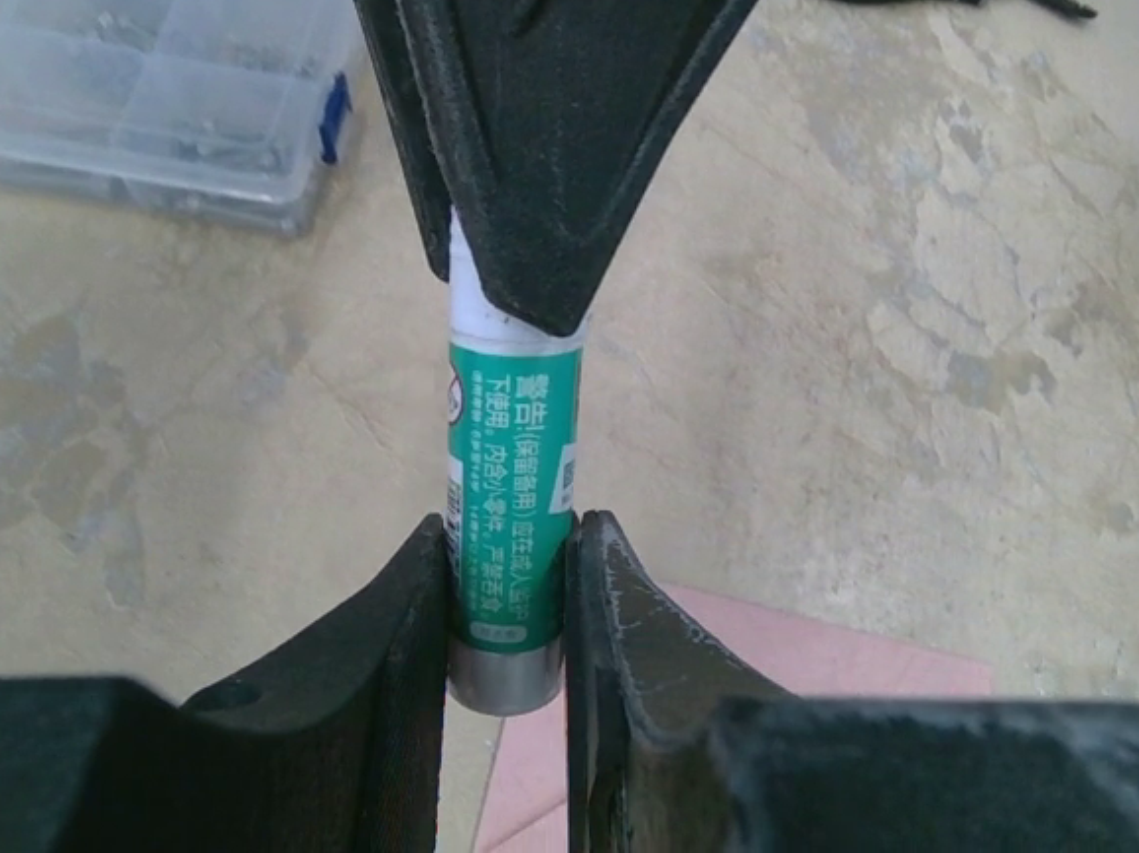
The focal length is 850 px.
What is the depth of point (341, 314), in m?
0.328
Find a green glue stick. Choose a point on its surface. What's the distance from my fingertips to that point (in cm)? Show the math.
Where the fingertips would meet: at (524, 527), depth ≈ 14.8 cm
Green glue stick: at (513, 389), depth ≈ 11.7 cm
Ahead = object depth − fingertip depth = 11.7 − 14.8 = -3.1 cm
Right of the fingertips ≈ 0.0 cm
Down from the fingertips ≈ -2.4 cm
Straight-line distance = √(ahead² + right² + down²) = √((-3.1)² + 0.0² + (-2.4)²) = 3.9 cm
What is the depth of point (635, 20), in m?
0.102
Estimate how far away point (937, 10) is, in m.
0.436
